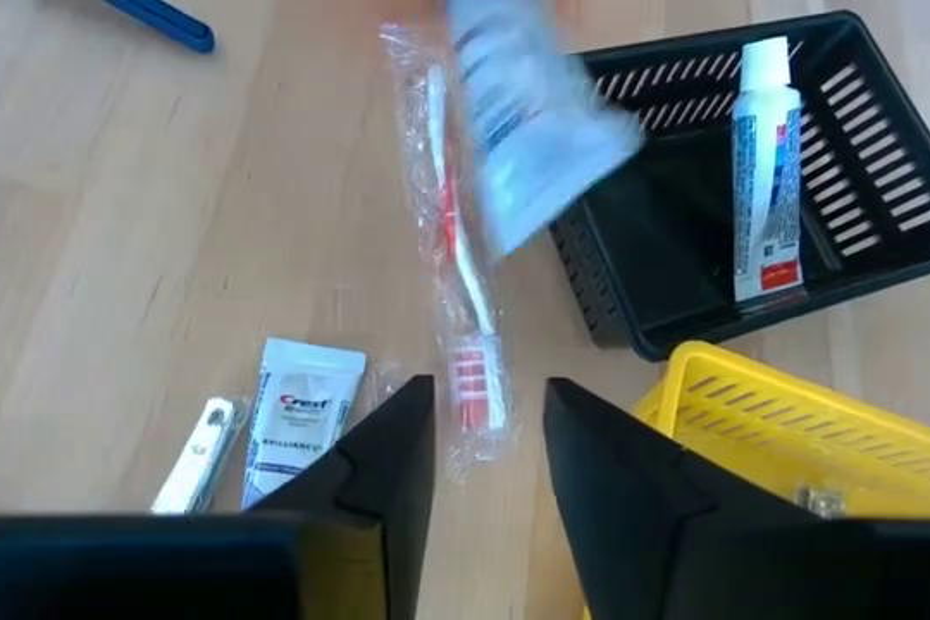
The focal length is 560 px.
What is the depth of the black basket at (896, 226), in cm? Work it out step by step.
Physical size ≈ 15.0 cm
Edge pixels: (552, 229), (916, 112)
Apparent size = √((916 − 552)² + (229 − 112)²) = 382 px
Depth = focal length × physical size ÷ apparent size = 560 × 15.0 ÷ 382 = 22.0 cm
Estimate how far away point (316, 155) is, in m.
0.23
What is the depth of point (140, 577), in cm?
3.3
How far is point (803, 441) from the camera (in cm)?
19.2
